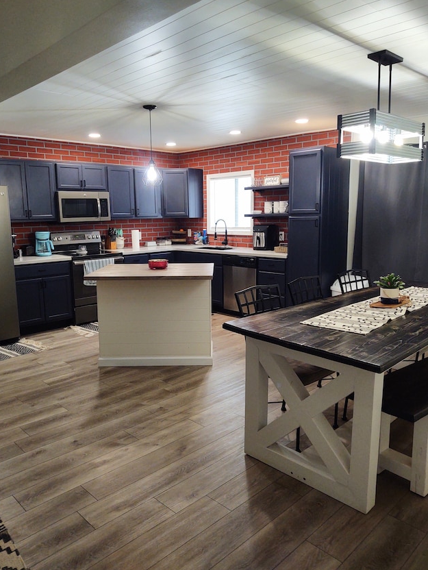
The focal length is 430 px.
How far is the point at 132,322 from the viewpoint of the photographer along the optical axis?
400 cm

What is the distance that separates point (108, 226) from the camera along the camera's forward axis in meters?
6.47

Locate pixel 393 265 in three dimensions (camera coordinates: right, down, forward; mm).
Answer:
(2037, -221, 4867)

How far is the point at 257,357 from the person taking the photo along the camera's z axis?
2.43 meters

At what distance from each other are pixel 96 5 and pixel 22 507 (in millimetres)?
2288

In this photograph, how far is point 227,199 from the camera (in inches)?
262

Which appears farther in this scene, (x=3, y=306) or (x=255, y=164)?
(x=255, y=164)

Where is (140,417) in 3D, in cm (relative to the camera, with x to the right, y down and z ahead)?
(-52, 93, 301)

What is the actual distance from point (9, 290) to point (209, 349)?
2.37m

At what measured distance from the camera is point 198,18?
2.18 m

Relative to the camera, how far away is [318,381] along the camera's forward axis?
3533 millimetres

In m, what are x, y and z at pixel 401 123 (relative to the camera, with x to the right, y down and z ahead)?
(1.17, -1.01, 2.67)

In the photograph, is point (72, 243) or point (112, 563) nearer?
point (112, 563)

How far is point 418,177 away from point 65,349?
13.7 ft

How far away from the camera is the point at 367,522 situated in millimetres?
1982

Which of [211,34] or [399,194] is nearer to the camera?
[211,34]

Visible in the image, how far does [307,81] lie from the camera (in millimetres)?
3280

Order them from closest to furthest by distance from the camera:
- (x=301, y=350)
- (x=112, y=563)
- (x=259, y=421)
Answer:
(x=112, y=563)
(x=301, y=350)
(x=259, y=421)

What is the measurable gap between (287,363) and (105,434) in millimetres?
1282

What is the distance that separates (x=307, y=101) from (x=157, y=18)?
251cm

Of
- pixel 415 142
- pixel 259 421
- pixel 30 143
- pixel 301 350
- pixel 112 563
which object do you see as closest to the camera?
pixel 112 563

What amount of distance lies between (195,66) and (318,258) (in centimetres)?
263

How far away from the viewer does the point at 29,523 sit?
2001 mm
